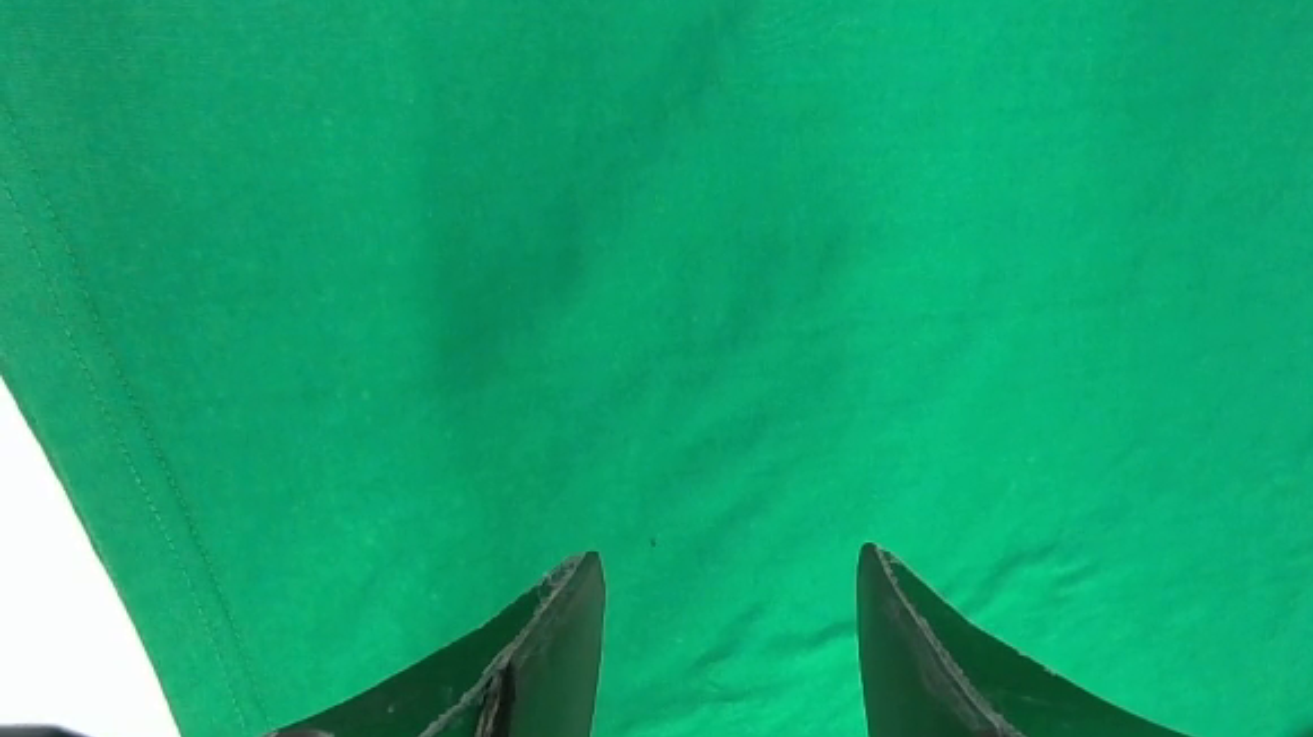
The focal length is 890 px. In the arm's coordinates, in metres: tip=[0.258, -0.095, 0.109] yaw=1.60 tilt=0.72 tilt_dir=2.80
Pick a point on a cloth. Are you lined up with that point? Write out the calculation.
Cloth: at (448, 256)
Where the gripper would land, going straight down: (619, 457)
Offset right in the image ≈ -0.040 m
Offset up in the image ≈ 0.054 m
Image right, in the arm's axes = (cos(yaw), sin(yaw)) = (cos(1.60), sin(1.60)) = (-0.029, 1.000)
Image up, in the arm's axes = (-sin(yaw), cos(yaw)) = (-1.000, -0.029)
Move = offset right * image right + offset up * image up = -0.040 * (-0.029, 1.000) + 0.054 * (-1.000, -0.029) = (-0.053, -0.042) m
Goal = tip + move = (0.258, -0.095) + (-0.053, -0.042) = (0.205, -0.137) m
Length of the move = sqrt((-0.053)^2 + (-0.042)^2) = 0.068 m
Lined up (within 0.02 m)? 0.068 >= 0.02, so no
